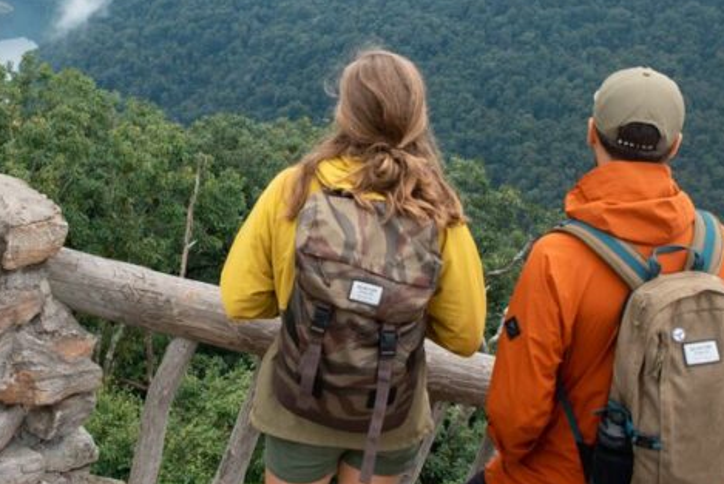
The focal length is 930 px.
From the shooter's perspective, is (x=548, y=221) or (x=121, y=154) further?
(x=548, y=221)

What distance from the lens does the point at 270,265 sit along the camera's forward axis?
260cm

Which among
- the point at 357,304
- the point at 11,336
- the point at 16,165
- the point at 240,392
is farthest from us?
the point at 16,165

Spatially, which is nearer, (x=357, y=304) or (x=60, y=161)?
(x=357, y=304)

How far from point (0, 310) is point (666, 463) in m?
1.84

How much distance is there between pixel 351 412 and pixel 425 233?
0.50m

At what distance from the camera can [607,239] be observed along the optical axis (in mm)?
2405

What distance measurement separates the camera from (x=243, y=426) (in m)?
3.38

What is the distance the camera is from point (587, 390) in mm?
2491

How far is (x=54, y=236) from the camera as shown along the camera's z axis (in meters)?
2.78

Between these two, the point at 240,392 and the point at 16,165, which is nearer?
the point at 240,392

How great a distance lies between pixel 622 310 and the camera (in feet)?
7.89

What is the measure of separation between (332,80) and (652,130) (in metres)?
0.88

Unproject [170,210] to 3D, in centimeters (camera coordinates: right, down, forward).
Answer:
(-404, -66, 1921)

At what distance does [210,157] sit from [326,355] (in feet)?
68.8

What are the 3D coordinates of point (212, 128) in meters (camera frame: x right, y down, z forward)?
(-4.46, -3.37, 27.12)

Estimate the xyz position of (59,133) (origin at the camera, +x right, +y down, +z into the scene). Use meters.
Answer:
(-6.48, -2.31, 19.07)

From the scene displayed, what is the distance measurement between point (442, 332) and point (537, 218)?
30.4 m

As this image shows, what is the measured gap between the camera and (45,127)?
61.3 feet

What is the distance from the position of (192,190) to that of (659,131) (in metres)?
18.8

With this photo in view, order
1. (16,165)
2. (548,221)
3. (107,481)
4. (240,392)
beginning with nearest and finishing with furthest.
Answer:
(107,481)
(240,392)
(16,165)
(548,221)

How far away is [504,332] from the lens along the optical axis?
2.52m

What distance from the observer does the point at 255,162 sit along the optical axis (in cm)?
2593
